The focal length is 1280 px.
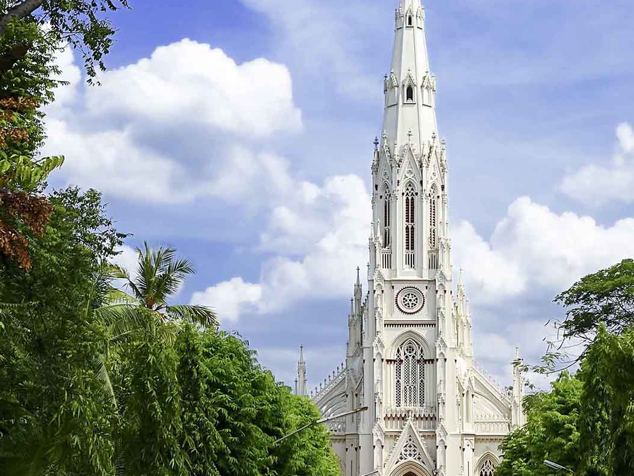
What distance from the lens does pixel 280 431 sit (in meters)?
43.2

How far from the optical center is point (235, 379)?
35.6 meters

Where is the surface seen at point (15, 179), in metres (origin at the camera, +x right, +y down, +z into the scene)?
(-3.26, -0.64, 14.12)

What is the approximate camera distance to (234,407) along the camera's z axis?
35040mm

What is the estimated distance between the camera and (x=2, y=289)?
24.8 meters

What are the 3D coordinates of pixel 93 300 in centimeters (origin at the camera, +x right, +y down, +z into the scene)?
(-527, 147, 3077)

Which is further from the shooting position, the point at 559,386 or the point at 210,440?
the point at 559,386

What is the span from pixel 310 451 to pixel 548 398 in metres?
11.3

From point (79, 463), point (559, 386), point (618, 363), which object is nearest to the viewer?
point (79, 463)

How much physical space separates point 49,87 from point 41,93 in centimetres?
44

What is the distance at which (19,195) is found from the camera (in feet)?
45.1

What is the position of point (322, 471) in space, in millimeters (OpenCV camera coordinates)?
(338, 12096, 66885)

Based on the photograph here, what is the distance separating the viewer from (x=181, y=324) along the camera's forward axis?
38393mm

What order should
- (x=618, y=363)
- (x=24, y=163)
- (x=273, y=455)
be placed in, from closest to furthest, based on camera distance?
(x=24, y=163), (x=618, y=363), (x=273, y=455)

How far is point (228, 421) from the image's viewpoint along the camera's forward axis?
34.9m

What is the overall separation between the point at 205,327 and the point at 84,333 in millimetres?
20178

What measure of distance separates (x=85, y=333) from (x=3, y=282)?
3761 millimetres

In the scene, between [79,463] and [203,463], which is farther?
[203,463]

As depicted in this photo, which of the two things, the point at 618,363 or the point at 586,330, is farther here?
the point at 586,330

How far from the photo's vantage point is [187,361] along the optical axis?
32097 millimetres

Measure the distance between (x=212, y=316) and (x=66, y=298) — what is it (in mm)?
26419

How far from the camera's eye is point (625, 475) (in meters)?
34.9

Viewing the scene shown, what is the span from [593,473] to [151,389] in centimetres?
1837
